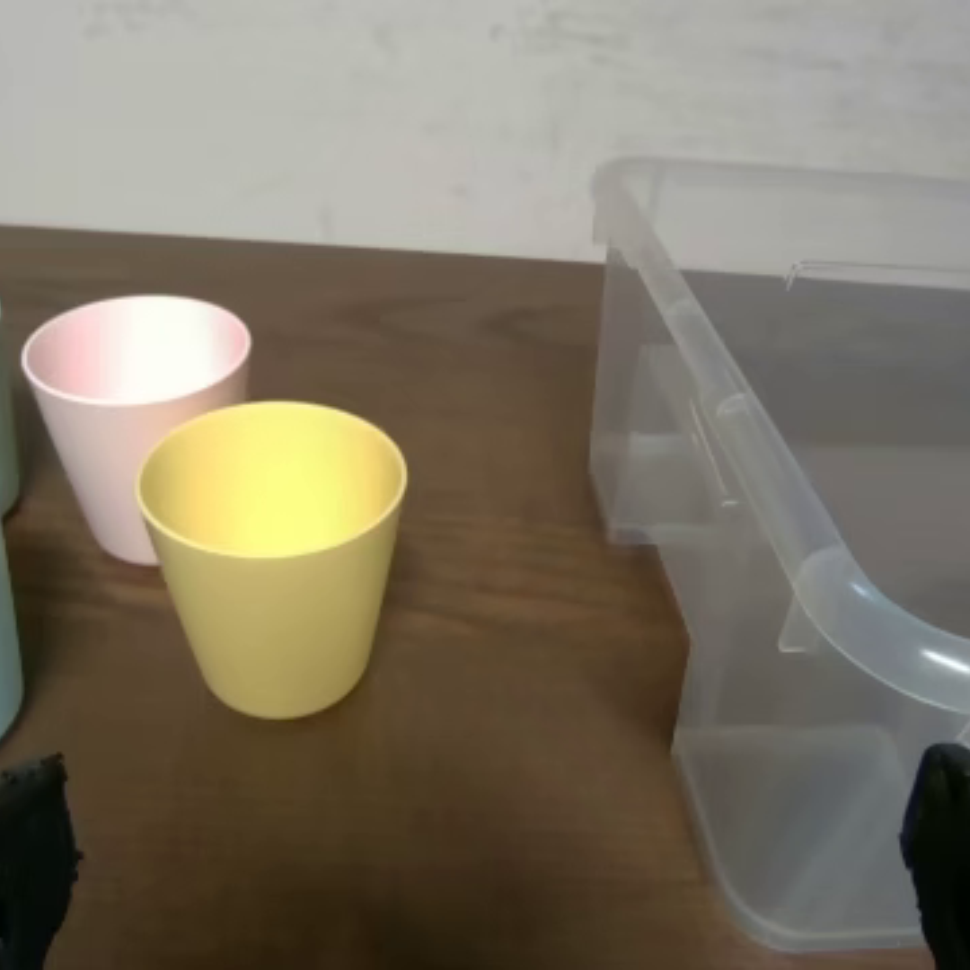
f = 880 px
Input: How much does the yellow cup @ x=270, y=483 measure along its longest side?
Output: 10.0 centimeters or so.
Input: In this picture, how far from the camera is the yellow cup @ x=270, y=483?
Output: I'd say 29.8 centimeters.
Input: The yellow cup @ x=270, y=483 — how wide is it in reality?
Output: The yellow cup @ x=270, y=483: about 6.8 centimeters.
